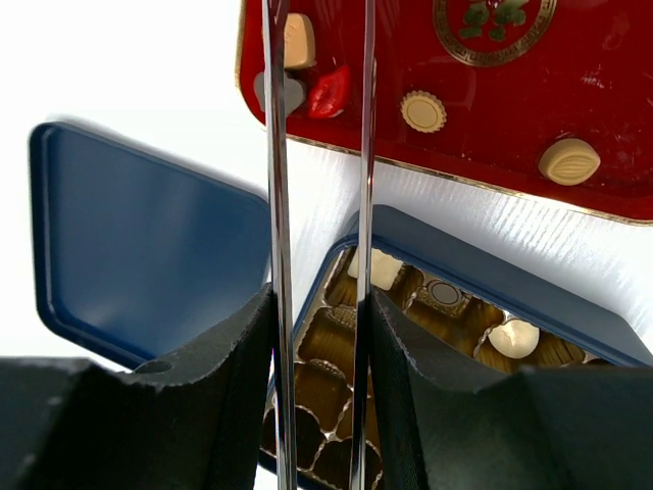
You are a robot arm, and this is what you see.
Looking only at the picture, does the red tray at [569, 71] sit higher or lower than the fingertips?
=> Higher.
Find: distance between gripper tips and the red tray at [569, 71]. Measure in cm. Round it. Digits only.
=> 16
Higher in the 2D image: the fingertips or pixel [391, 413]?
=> The fingertips.
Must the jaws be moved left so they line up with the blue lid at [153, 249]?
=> Yes.
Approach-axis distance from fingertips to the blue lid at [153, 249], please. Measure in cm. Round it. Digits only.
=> 10
